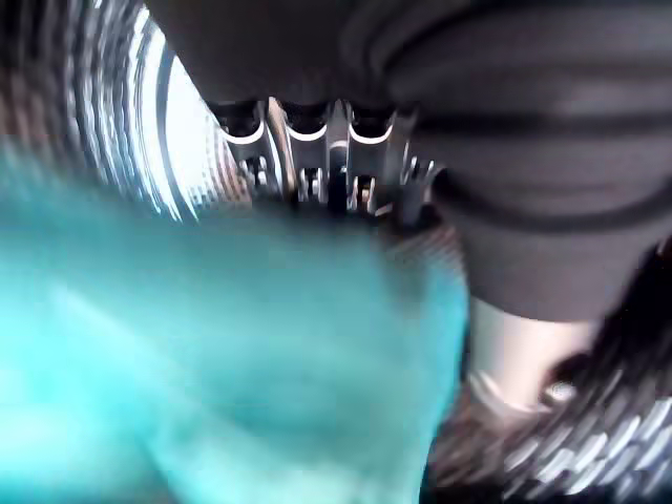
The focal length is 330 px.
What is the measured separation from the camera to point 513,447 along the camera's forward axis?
0.08m

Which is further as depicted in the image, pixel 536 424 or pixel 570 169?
pixel 536 424

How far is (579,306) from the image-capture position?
2.45 inches

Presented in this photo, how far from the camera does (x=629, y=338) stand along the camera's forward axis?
10.1 centimetres

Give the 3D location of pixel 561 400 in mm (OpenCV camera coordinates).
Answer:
(53, 32, 79)

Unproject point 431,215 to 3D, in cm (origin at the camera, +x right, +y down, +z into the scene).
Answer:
(2.5, -1.5, 9.2)

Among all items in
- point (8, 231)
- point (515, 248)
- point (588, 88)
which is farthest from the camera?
point (8, 231)

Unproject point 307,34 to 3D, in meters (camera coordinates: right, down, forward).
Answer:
(-0.005, -0.034, 0.047)

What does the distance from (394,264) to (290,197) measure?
0.04 metres

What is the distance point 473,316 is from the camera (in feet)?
0.25

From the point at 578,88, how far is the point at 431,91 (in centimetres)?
1.7

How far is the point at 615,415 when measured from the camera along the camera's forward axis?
8.7 centimetres

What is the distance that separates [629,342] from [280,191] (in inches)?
4.57

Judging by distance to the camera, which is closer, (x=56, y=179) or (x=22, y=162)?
(x=56, y=179)

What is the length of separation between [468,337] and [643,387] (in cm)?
6.2

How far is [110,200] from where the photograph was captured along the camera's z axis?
0.09m

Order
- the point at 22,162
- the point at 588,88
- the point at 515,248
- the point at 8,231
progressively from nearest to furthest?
1. the point at 588,88
2. the point at 515,248
3. the point at 8,231
4. the point at 22,162

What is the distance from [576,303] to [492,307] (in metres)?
0.01

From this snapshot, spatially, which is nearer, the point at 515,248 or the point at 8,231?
the point at 515,248

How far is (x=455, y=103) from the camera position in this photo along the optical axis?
0.146 feet

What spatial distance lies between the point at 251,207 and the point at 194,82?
0.04 m

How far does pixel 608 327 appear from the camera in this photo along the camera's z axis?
7.4cm

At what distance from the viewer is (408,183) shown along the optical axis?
0.08 metres
